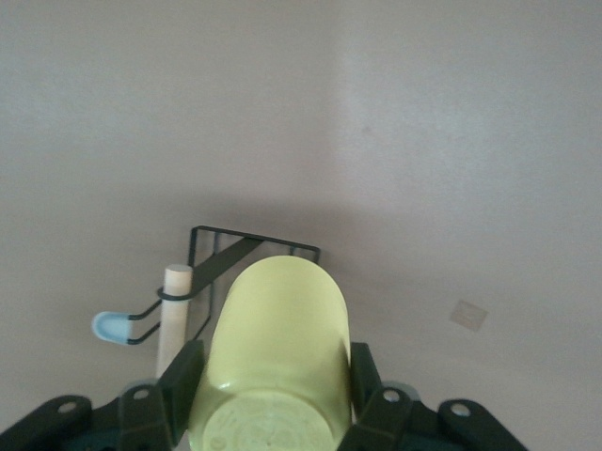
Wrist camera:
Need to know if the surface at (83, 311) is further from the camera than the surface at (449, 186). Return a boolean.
True

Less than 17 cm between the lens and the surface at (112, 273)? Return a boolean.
False

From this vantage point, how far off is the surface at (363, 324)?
36.4 cm.

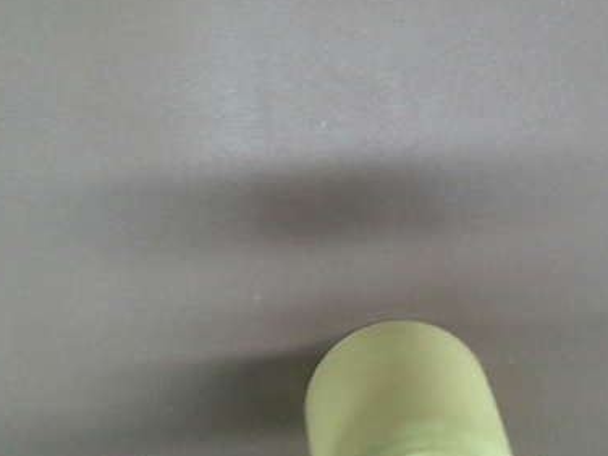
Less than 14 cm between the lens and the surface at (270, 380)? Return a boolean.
False

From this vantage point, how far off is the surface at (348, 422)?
19.2 cm.

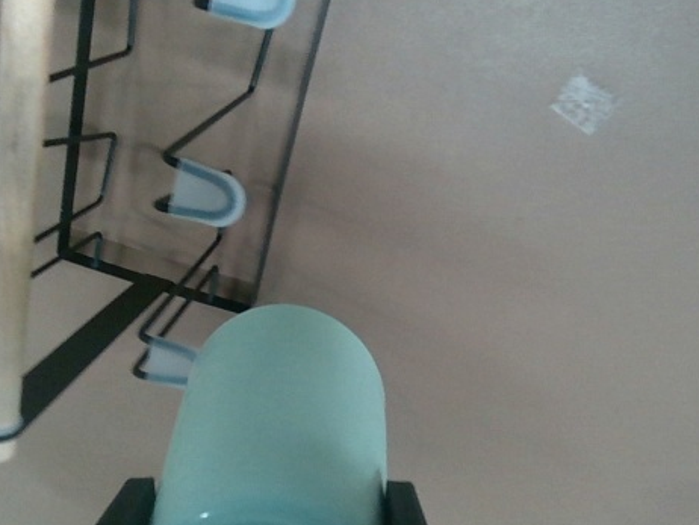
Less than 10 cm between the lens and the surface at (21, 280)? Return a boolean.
False

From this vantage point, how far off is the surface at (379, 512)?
13.7 cm.

